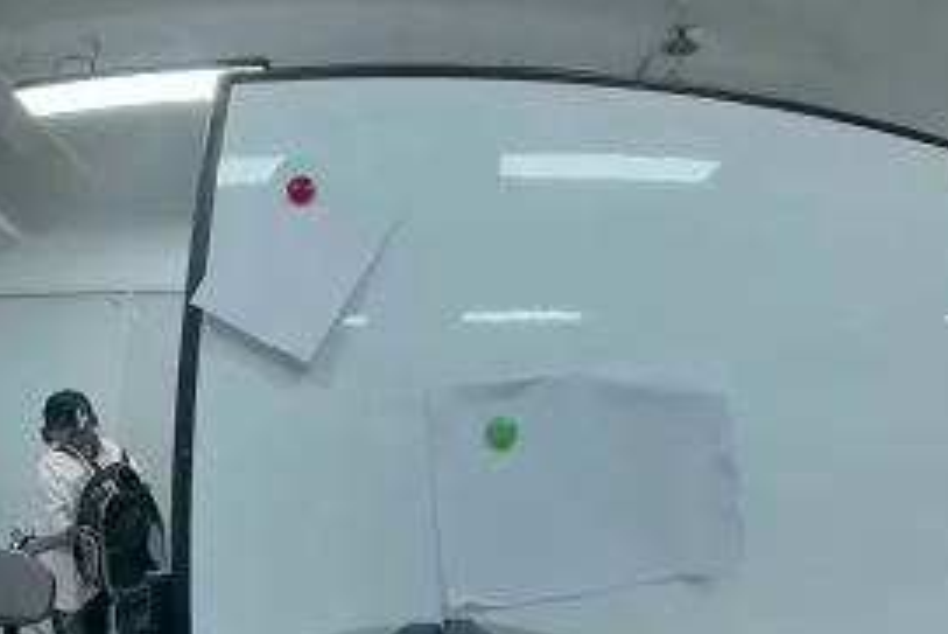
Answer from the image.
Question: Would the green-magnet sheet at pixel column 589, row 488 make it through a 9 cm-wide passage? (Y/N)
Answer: N.

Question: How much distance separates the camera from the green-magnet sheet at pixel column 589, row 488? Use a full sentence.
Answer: The distance between the camera and the green-magnet sheet at pixel column 589, row 488 comes out to 47.5 cm.

